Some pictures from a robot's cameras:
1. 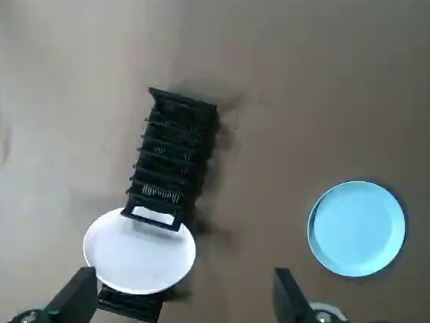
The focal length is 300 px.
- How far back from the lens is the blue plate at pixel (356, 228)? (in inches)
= 23.0
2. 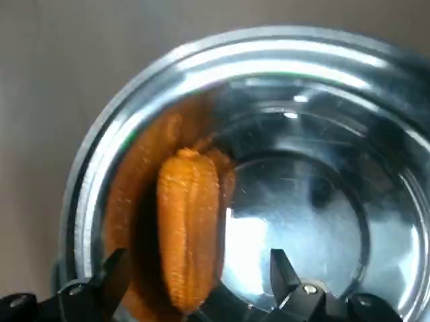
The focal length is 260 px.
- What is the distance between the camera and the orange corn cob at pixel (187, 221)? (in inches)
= 7.5
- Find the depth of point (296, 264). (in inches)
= 8.5
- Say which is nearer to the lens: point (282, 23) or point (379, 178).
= point (379, 178)
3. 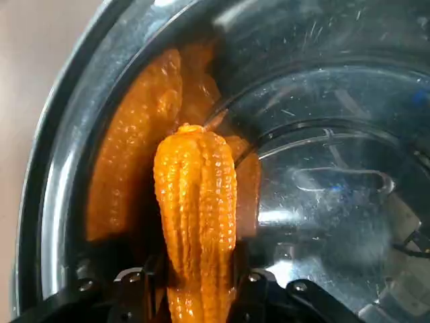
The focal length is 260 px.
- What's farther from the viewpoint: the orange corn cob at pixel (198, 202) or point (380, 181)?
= point (380, 181)
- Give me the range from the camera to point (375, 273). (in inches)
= 6.4
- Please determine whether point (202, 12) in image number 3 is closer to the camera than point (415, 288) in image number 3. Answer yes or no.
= yes
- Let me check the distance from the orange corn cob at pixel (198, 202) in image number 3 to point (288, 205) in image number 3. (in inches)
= 2.8
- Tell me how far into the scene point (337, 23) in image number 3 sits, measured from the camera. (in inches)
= 5.2
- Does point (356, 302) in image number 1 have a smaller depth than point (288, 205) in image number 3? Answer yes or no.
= no
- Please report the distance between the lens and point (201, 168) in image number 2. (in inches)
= 7.7
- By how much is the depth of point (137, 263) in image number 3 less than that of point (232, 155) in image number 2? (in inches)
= 3.2
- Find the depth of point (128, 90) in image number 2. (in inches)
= 5.9
